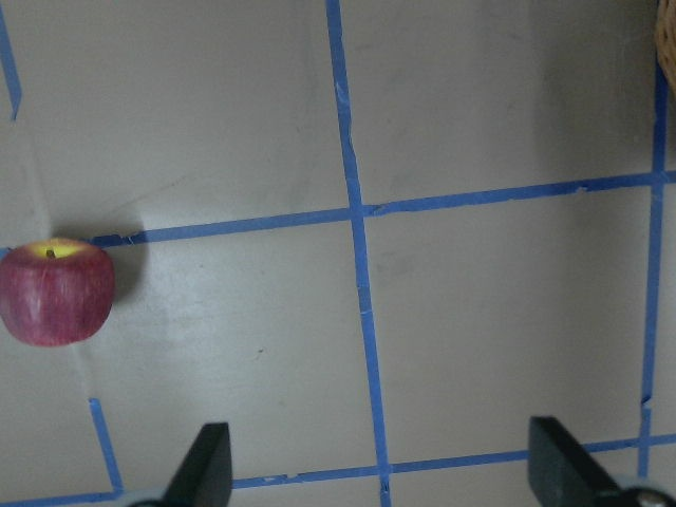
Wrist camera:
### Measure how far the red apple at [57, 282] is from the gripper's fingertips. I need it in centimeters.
Approx. 27.0 cm.

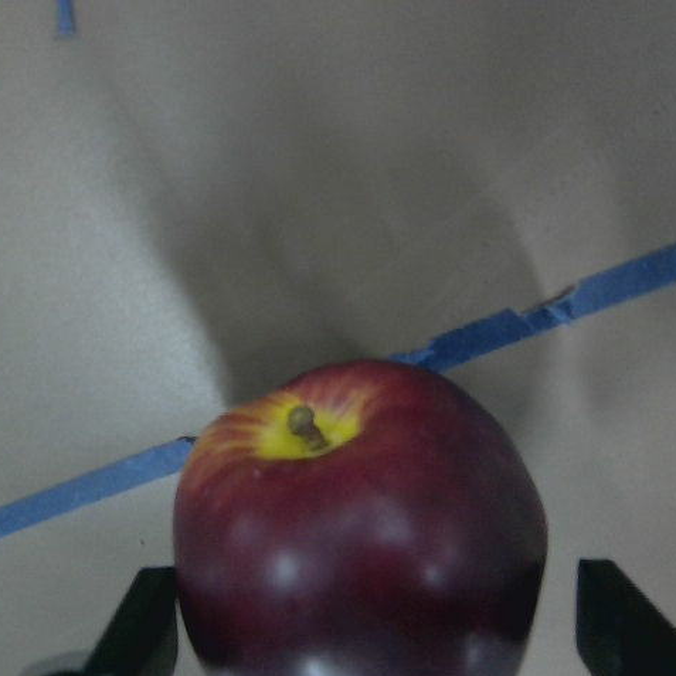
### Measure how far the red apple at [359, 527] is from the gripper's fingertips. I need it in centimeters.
Approx. 5.3 cm.

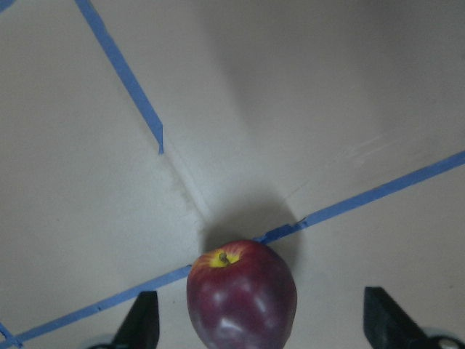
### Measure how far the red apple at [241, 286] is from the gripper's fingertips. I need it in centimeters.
Approx. 4.7 cm.

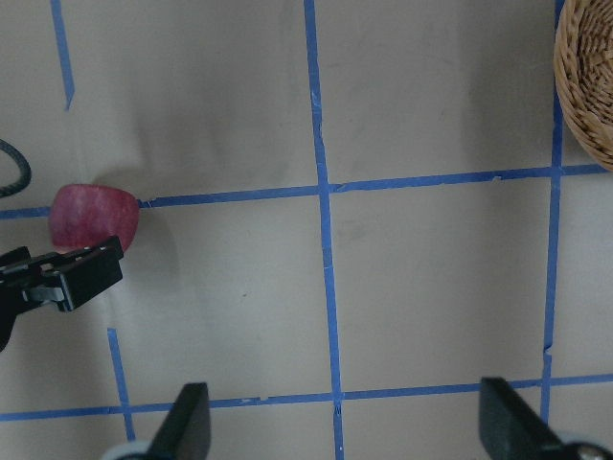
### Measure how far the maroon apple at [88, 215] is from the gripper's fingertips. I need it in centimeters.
Approx. 32.8 cm.

